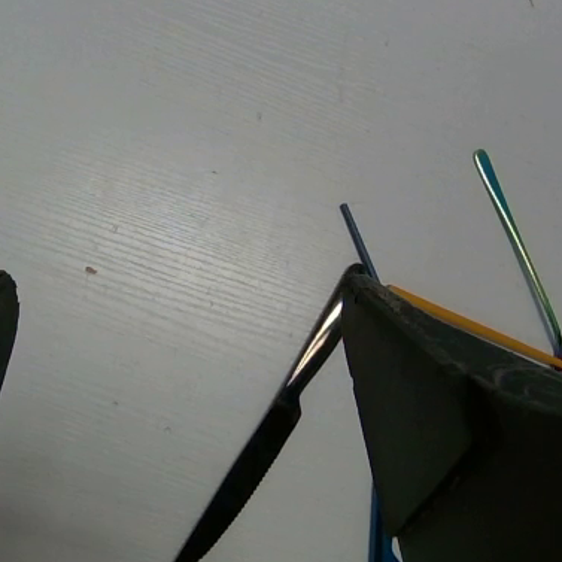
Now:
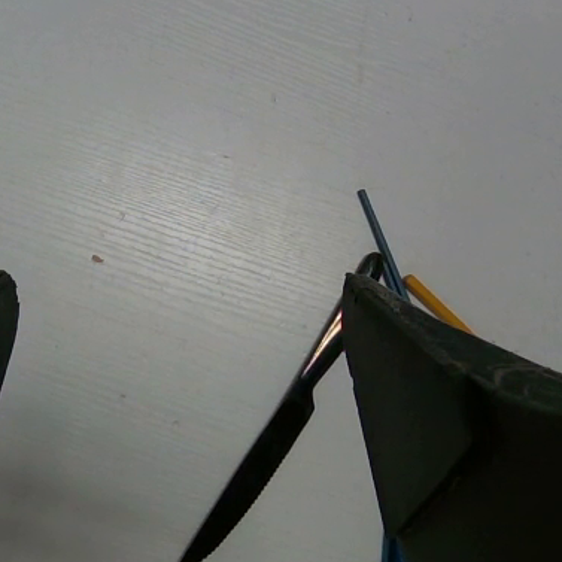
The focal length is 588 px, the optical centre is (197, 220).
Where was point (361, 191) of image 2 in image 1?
[343, 205]
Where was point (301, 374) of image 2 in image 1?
[288, 381]
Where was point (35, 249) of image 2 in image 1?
[30, 261]
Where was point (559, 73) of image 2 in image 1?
[527, 95]
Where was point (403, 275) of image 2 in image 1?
[384, 284]
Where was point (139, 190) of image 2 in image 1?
[131, 204]
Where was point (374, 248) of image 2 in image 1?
[357, 259]
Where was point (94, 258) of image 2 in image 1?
[88, 270]
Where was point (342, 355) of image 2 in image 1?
[329, 361]
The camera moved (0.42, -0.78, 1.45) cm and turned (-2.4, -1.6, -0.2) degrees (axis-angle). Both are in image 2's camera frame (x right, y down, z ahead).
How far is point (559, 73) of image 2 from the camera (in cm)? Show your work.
In image 1: (527, 95)
Lens distortion: small
Corrected for the turn = (527, 95) rotated by (2.4, 1.6, 0.2) degrees = (553, 68)
Parallax in x = 553 − 559 = -6 px, too small to triangulate
Depth by eye ≈ 42.0 cm
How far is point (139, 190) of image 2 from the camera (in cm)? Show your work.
In image 1: (131, 204)
Lens distortion: small
Corrected for the turn = (131, 204) rotated by (2.4, 1.6, 0.2) degrees = (148, 179)
Parallax in y = 179 − 190 = -11 px
Pixels from centre = 179 − 220 = -41 px
Depth = (focal length × move down − pixels from centre × move ahead) / parallax = (588 × (-0.78) − (-41) × 1.45) / (-11) = (-458.64 − (-59.45)) / (-11) = -399.19 / (-11) = 36.3 cm
